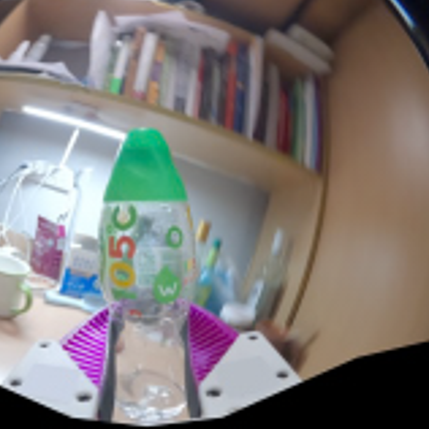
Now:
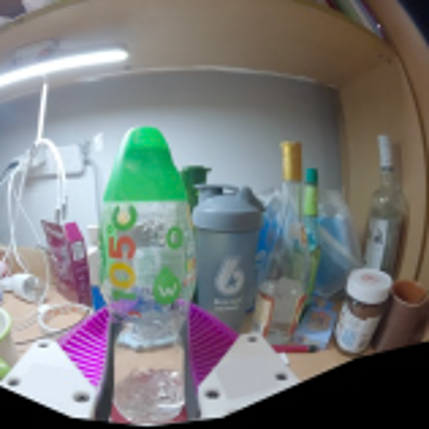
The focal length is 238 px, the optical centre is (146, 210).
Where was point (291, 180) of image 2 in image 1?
[198, 241]
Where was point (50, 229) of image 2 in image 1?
[44, 224]
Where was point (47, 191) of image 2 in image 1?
[38, 194]
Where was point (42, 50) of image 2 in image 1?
[87, 111]
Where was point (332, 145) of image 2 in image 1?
[254, 228]
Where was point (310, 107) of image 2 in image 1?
[246, 197]
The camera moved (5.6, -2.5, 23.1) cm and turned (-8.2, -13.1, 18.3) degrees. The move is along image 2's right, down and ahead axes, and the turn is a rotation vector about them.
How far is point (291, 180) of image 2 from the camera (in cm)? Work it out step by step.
In image 1: (198, 241)
Lens distortion: too large to triangulate
Depth ≈ 25.4 cm
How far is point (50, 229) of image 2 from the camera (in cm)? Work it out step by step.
In image 1: (44, 224)
Lens distortion: too large to triangulate
Depth ≈ 41.2 cm
